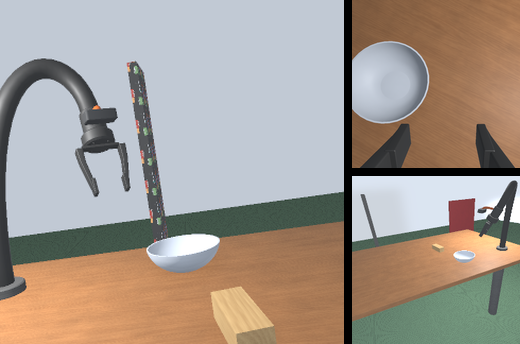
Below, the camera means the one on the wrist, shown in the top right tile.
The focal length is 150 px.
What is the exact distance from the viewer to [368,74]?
34.2cm

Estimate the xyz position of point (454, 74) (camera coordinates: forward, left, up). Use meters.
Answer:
(0.342, -0.043, 0.021)

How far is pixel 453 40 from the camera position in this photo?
0.36 metres

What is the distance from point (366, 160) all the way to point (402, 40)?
26.9cm

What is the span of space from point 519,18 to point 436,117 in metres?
0.31

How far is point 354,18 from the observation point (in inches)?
15.41

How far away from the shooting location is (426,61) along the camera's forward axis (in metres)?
0.35

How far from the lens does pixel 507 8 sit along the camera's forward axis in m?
0.36

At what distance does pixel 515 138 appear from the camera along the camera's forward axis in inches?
11.94

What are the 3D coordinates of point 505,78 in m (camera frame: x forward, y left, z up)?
(0.330, -0.159, 0.012)

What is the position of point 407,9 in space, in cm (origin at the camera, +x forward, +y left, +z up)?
(38.5, 6.7, 18.0)

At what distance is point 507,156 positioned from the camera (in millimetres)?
298

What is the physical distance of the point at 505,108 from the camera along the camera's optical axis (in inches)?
12.49

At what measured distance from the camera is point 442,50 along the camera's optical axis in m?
0.36
